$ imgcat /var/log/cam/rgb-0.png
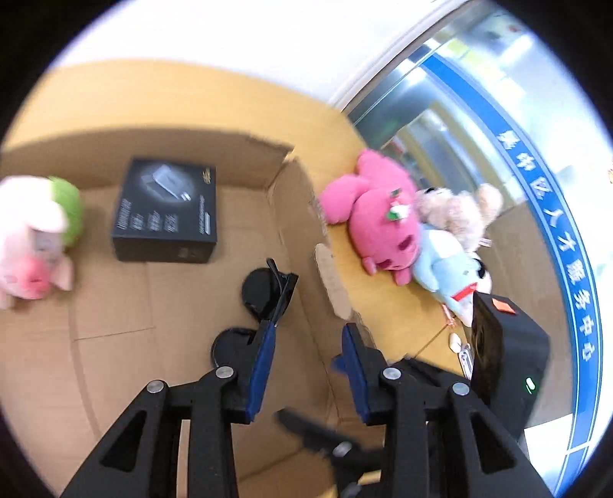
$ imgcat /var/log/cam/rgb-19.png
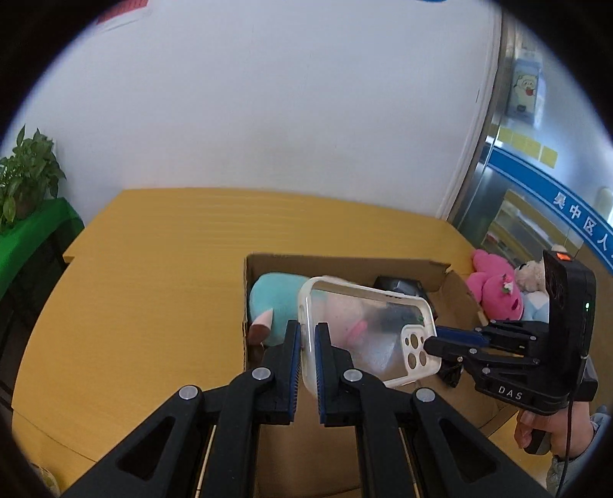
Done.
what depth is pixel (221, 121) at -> About 58.6 cm from the camera.
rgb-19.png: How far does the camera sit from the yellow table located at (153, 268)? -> The depth is 39.2 cm.
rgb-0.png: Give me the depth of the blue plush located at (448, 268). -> Estimated at 38.9 cm.
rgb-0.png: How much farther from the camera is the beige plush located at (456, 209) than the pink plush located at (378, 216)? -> By about 5.4 cm.
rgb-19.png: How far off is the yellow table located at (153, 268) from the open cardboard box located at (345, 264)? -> It comes to 37.0 cm.
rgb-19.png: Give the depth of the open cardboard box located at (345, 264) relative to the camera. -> Somewhere near 40.9 cm.
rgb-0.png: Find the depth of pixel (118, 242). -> It's about 15.0 cm away.
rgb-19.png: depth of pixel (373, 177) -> 80.3 cm, roughly.
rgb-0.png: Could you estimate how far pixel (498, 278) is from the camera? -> Pixel (498, 278) sits about 48.6 cm away.
